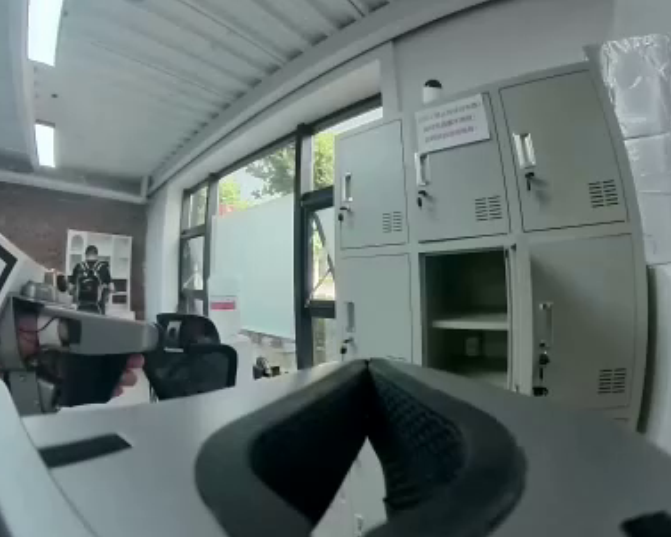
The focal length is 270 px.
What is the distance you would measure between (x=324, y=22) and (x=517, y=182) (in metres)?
1.720

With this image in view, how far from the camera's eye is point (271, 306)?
248.3cm

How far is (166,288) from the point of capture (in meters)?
3.687

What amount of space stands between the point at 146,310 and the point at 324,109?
4.158 meters

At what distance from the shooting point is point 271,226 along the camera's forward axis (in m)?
2.486

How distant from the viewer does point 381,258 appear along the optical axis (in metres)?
0.842

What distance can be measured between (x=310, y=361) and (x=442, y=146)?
181.3 centimetres

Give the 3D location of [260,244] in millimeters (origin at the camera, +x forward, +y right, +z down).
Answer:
(2598, -729, -225)

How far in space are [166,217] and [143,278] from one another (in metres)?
1.172

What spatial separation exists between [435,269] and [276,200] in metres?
1.934

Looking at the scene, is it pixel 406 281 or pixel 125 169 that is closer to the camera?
pixel 406 281

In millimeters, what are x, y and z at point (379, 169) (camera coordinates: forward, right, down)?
(844, 145, -329)

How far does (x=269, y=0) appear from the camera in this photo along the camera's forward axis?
116.6 centimetres

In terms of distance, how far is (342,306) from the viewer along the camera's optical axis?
0.945m

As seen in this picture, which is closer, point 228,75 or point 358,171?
point 358,171

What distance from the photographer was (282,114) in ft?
6.564

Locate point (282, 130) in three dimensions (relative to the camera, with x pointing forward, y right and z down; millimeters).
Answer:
(2270, -518, -1249)

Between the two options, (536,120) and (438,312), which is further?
(438,312)

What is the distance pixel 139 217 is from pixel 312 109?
3714 millimetres

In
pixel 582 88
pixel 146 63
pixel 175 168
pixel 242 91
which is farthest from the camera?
pixel 175 168

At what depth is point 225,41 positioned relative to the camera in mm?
1479

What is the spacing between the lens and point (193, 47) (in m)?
1.484

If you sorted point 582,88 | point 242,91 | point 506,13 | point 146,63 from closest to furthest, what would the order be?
point 582,88
point 506,13
point 146,63
point 242,91
